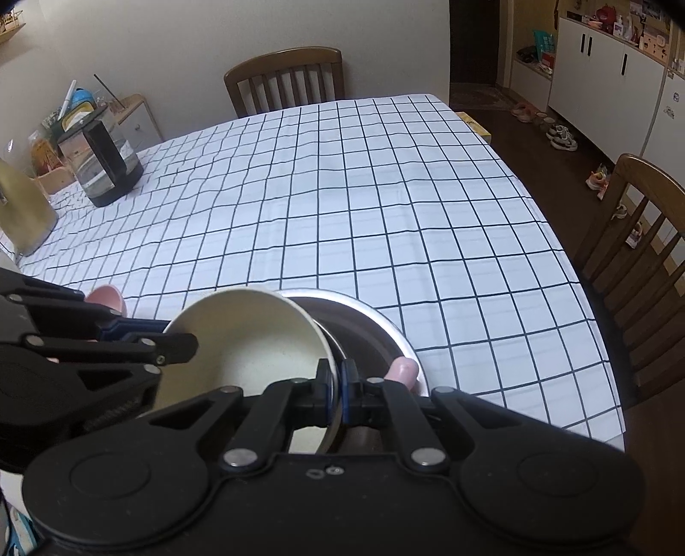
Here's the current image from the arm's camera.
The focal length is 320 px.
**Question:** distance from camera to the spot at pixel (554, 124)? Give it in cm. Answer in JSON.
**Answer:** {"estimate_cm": 175.4}

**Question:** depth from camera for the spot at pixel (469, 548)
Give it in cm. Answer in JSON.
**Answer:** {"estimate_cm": 3.3}

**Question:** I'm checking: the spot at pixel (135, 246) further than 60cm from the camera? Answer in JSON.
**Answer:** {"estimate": false}

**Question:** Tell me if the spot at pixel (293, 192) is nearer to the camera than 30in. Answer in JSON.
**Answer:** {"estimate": true}

